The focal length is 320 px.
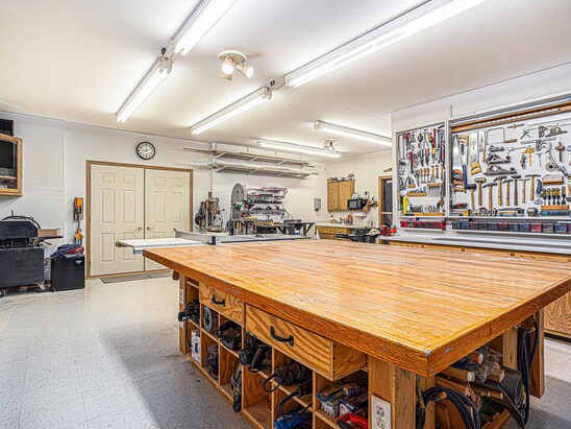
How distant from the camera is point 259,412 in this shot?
6.27 ft

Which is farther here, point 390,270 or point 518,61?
point 518,61

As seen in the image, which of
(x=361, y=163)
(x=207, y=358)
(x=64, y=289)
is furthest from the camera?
(x=361, y=163)

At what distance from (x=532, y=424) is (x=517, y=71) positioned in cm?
357

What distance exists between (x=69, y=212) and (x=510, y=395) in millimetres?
6874

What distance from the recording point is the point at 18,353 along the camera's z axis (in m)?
3.00

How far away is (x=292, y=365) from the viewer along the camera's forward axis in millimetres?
1649

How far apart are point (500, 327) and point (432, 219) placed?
4.01 m

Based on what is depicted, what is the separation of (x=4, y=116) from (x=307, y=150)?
5.33m

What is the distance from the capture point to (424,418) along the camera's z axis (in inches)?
48.9

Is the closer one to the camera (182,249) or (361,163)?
(182,249)

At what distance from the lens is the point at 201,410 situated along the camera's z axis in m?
2.09

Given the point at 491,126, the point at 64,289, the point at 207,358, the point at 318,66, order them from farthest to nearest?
the point at 64,289 > the point at 491,126 > the point at 318,66 > the point at 207,358

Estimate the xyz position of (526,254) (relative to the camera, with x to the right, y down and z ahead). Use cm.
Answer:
(249, 41, 318)

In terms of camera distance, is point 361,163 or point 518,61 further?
point 361,163

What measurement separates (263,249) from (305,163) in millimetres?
6017

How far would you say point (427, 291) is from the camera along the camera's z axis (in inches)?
48.4

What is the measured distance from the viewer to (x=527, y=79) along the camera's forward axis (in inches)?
145

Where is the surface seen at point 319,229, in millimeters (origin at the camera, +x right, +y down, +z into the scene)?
(954, 406, 8836)

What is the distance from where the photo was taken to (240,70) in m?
3.42

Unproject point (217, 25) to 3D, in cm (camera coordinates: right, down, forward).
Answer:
(-59, -165, 285)

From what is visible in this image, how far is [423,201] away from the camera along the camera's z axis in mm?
4729

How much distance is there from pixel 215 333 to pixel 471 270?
5.71 ft
